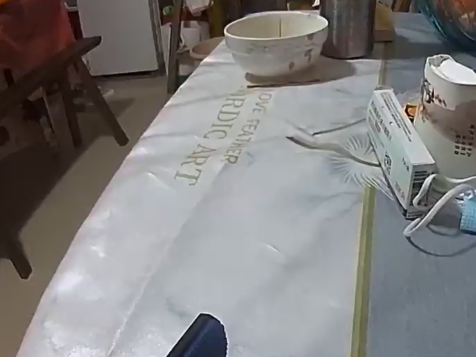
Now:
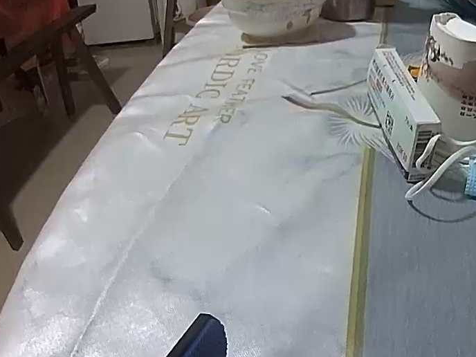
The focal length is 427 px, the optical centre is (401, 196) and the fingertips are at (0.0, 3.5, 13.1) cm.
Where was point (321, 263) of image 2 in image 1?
[326, 298]
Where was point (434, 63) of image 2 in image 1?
[429, 105]
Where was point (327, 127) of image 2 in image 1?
[330, 166]
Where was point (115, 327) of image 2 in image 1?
out of view
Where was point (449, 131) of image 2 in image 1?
[444, 169]
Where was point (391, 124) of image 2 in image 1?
[389, 164]
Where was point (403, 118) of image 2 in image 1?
[400, 159]
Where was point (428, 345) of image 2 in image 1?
out of view
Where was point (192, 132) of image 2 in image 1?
[201, 172]
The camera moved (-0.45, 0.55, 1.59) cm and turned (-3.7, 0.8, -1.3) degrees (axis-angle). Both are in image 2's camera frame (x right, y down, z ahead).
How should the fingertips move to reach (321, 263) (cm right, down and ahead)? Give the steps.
Same point in image 1: (326, 298)
Lens distortion: small
Without the rotation = (326, 298) rotated by (3.7, -0.8, 1.3) degrees = (319, 268)
Disparity in y = 268 - 263 = 5 px, too small to triangulate
Estimated depth ≈ 21.2 cm
Right of the camera = (x - centre x) × depth / focal length = (321 - 401) × 21.2 / 427 = -4.0 cm
Down from the camera = (y - centre y) × depth / focal length = (263 - 196) × 21.2 / 427 = 3.3 cm
From the fingertips = (right, down, depth) - fingertips = (-4.0, 3.3, 21.2) - (0.0, 3.5, 13.1) = (-4.0, -0.2, 8.1) cm
Between the fingers? no
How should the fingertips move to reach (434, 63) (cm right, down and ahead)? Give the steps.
Same point in image 1: (429, 105)
Lens distortion: too large to triangulate
Estimated depth ≈ 27.0 cm
Right of the camera ≈ 2.1 cm
Down from the camera ≈ -8.7 cm
From the fingertips = (right, down, depth) - fingertips = (2.1, -8.7, 27.0) - (0.0, 3.5, 13.1) = (2.1, -12.2, 13.9) cm
Between the fingers? no
